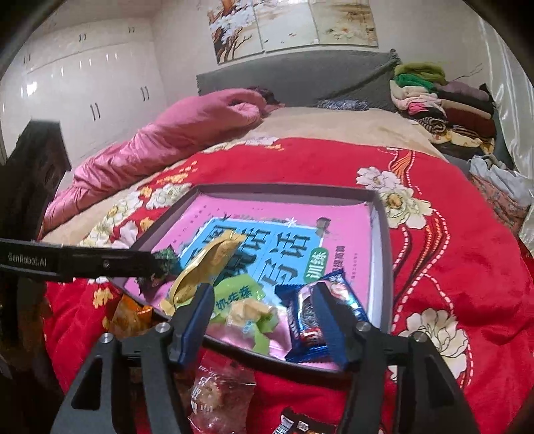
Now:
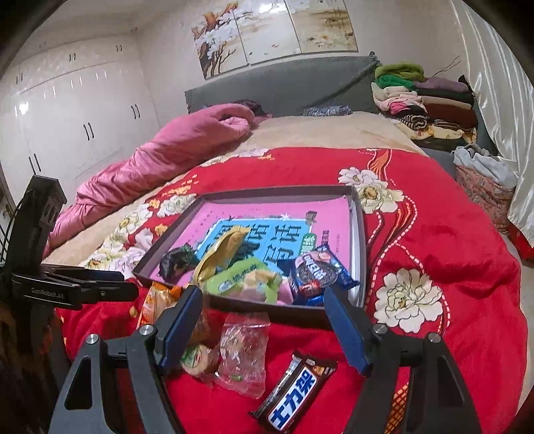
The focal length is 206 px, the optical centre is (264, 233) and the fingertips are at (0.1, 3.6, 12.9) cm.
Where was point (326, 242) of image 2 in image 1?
[340, 265]
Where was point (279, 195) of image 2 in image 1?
[287, 193]
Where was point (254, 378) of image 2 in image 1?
out of view
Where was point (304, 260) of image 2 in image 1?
[311, 293]
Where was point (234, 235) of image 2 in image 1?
[223, 245]
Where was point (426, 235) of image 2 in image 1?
[458, 265]
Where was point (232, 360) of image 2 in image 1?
[204, 417]
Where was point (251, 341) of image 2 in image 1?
[230, 397]
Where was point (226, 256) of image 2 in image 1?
[211, 271]
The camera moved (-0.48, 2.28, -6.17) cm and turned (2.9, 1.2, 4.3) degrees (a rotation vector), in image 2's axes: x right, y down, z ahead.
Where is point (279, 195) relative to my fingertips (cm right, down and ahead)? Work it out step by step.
Same point in image 1: (287, 193)
Lens distortion: small
With the camera's turn undone = (287, 193) rotated by (-2.9, -1.2, -4.3) degrees = (280, 202)
Shift in y = 202 - 195 = 7 px, too small to triangulate
Depth by eye ≈ 36.5 cm
Right of the camera ≈ 2.7 cm
Down from the camera ≈ -6.9 cm
Offset = (right, down, depth) - fingertips = (2.7, -6.9, 36.5) - (0.1, 3.6, 12.9) = (2.6, -10.5, 23.6) cm
Between the fingers? no
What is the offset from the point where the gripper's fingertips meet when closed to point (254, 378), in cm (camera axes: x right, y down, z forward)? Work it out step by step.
Same point in image 1: out of view, so can't triangulate
Depth by eye ≈ 13.6 cm
Right of the camera ≈ -0.8 cm
Down from the camera ≈ 11.7 cm
Offset = (right, down, depth) - fingertips = (-0.8, 11.7, 13.6) - (0.1, 3.6, 12.9) = (-0.9, 8.1, 0.7) cm
Between the fingers? no
